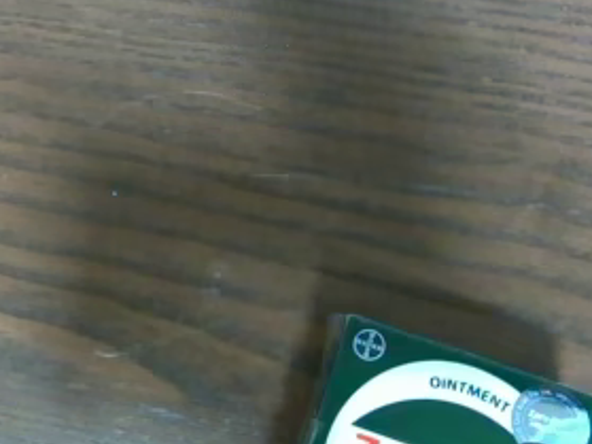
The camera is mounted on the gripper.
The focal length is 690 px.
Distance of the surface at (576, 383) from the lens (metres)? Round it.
0.20
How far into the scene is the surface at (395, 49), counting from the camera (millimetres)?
222
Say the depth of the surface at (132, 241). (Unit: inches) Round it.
8
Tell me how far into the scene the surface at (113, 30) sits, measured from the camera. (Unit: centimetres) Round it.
22
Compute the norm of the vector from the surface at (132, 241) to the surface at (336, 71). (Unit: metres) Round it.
0.08
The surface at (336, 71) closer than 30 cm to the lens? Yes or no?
Yes
